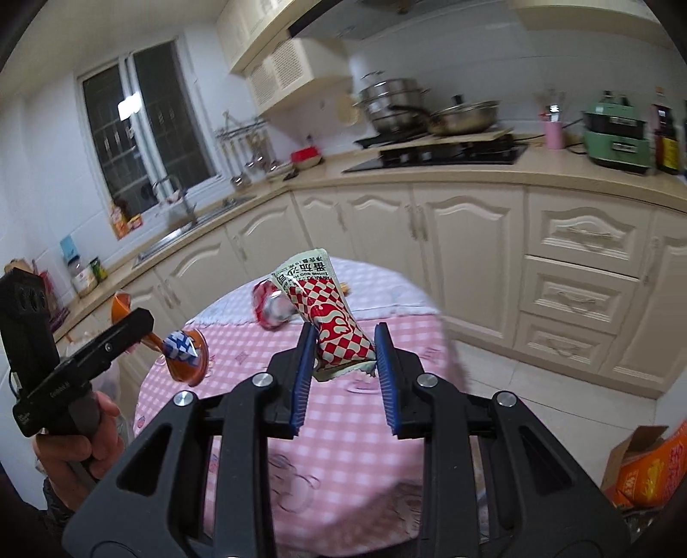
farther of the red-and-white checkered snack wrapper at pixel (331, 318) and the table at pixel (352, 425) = the table
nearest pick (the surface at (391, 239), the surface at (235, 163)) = the surface at (391, 239)
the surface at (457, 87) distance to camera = 0.979 m
